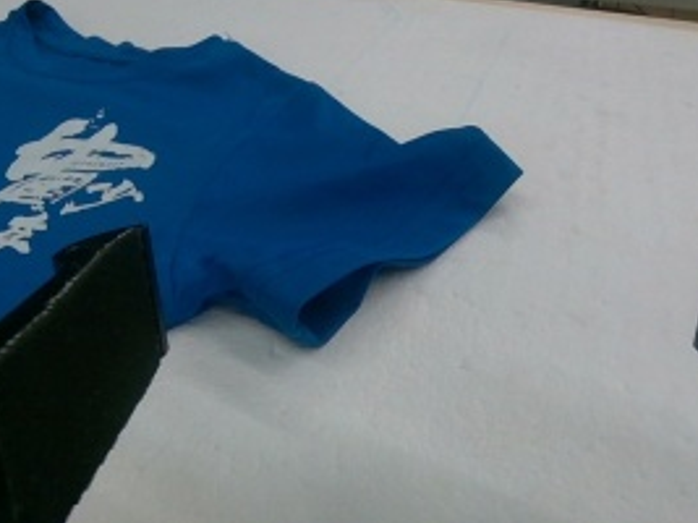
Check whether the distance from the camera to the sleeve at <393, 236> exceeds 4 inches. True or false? true
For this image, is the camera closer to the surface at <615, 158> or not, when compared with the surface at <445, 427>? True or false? false
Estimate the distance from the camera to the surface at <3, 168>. The surface at <3, 168> sits about 9 inches away.
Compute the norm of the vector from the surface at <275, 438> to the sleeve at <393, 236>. 3 inches
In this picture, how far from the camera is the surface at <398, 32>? Estimated at 14 inches.
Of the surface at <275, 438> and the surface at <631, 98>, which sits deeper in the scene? That's the surface at <631, 98>.
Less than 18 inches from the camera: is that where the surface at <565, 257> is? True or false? true
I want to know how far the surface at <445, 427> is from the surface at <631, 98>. Somewhere around 8 inches.
